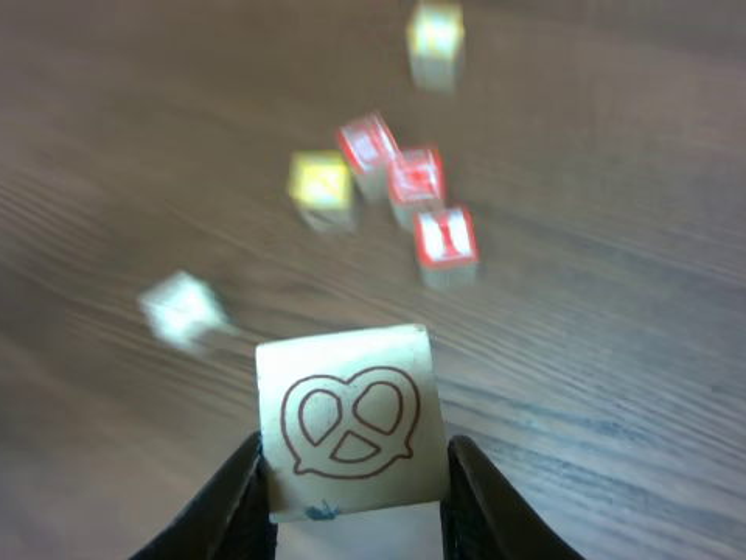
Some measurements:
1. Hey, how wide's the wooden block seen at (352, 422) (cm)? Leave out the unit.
3.1
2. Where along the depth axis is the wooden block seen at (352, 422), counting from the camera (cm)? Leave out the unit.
8.9
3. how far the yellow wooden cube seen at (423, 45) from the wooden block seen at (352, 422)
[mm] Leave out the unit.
322
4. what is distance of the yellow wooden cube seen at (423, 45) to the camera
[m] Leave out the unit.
0.347
